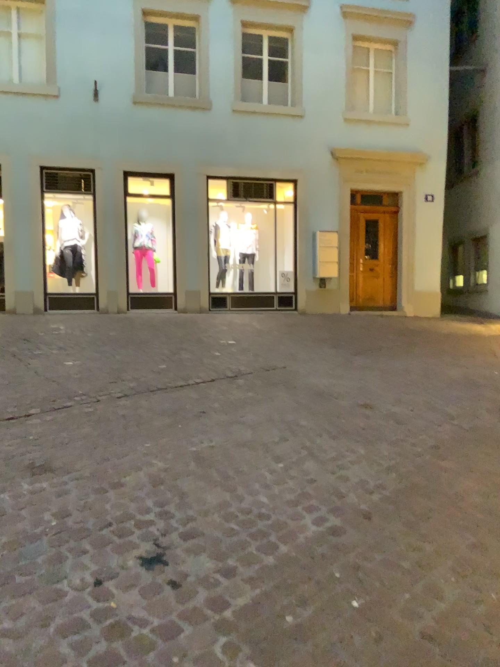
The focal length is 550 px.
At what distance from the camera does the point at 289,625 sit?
5.95 ft

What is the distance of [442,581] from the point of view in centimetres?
207

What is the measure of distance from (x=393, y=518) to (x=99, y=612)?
53.7 inches

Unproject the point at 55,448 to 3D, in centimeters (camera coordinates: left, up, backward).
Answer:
(115, -72, -325)

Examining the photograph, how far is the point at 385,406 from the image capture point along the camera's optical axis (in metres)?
4.31

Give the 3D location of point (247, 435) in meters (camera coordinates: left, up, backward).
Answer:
(0.01, -0.71, -3.58)

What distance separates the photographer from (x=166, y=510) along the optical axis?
2.54 m

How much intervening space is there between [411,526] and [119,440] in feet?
5.92

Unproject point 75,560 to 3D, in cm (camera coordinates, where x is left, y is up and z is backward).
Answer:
(68, -91, -214)

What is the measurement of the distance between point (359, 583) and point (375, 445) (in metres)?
1.49

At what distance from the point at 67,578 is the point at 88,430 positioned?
63.8 inches

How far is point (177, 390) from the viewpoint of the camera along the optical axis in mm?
4531

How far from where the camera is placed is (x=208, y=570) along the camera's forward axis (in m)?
2.11

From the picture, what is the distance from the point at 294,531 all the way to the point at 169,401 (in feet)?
6.64

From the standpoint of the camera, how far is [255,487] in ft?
9.27

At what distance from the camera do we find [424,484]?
2916 millimetres

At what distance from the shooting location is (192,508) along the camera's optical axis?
8.46 feet
